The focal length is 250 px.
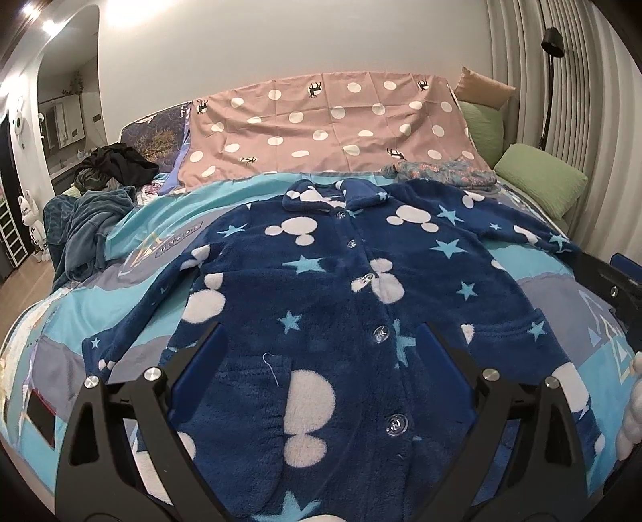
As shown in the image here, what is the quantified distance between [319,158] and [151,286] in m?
0.751

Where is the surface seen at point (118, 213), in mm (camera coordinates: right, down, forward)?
(-720, -152, 652)

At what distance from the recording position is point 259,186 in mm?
733

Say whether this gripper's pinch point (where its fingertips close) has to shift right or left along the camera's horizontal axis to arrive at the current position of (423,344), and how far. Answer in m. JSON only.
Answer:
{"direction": "right", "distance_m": 0.048}

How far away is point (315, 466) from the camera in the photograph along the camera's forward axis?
12.6 cm

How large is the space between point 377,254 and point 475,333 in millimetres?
166

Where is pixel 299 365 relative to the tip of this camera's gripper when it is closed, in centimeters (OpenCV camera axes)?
(-1.8, 6.2, 7.1)

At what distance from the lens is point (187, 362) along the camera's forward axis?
0.253ft

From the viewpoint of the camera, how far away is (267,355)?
207 mm

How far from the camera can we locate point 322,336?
0.228 meters

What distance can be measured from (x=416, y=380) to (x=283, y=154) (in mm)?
920

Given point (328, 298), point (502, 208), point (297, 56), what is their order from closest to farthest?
point (328, 298)
point (502, 208)
point (297, 56)

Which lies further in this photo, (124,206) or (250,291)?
(124,206)

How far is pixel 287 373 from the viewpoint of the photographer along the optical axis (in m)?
0.192

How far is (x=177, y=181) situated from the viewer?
0.900 meters

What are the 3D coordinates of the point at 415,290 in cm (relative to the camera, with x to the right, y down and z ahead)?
(10.8, 3.9, 26.5)

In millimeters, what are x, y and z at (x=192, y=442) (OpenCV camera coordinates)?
(-100, 146, 132)

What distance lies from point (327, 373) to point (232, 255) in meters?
0.212

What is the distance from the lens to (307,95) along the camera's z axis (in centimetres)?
104.9

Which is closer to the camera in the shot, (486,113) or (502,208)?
(502,208)

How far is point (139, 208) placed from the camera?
70.4 cm

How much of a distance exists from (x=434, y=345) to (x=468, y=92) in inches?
62.91

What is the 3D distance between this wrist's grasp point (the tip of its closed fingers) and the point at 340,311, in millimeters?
120

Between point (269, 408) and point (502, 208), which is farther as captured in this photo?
point (502, 208)

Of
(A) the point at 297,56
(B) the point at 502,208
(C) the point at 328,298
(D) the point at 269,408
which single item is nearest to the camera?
(D) the point at 269,408

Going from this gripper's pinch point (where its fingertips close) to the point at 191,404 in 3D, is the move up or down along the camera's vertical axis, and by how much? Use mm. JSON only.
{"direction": "down", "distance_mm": 19}

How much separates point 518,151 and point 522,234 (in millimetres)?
1089
